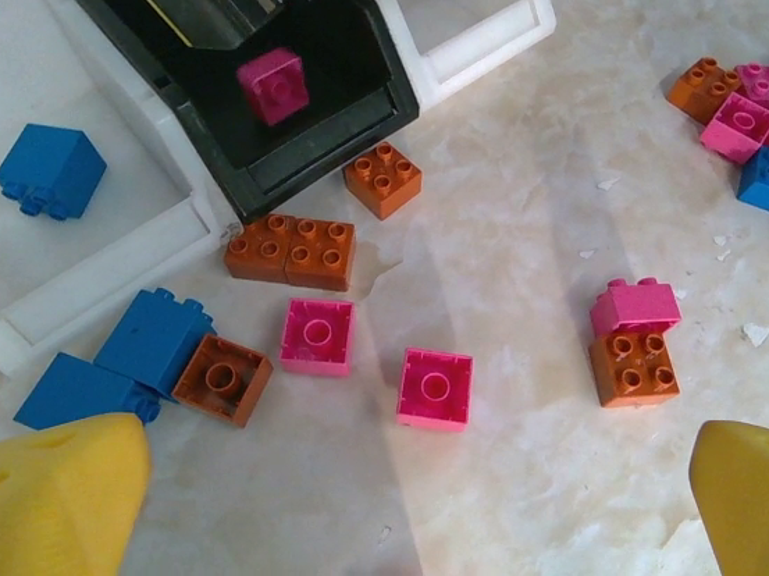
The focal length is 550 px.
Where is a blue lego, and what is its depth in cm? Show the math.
Location: (52, 171)
Opposite edges: (28, 213), (73, 130)
Span in the image = sqrt((73 - 28)**2 + (213 - 130)**2) = 94 px
Actual span ~ 5.1 cm
Depth = focal length * actual span / span in the image = 550 * 5.1 / 94 = 29.8 cm
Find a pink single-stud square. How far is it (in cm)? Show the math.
Location: (434, 387)
Opposite edges: (430, 427), (441, 353)
Span in the image = sqrt((441 - 430)**2 + (427 - 353)**2) = 75 px
Actual span ~ 3.4 cm
Depth = focal length * actual span / span in the image = 550 * 3.4 / 75 = 24.9 cm
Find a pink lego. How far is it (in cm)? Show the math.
Location: (271, 81)
Opposite edges: (262, 56), (291, 115)
Span in the image = sqrt((291 - 262)**2 + (115 - 56)**2) = 66 px
Actual span ~ 3.7 cm
Depth = focal length * actual span / span in the image = 550 * 3.7 / 66 = 30.8 cm
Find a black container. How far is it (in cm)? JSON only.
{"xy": [363, 102], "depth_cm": 30.2}
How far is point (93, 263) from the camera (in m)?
0.248
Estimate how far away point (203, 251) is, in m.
0.269
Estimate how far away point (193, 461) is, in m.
0.249
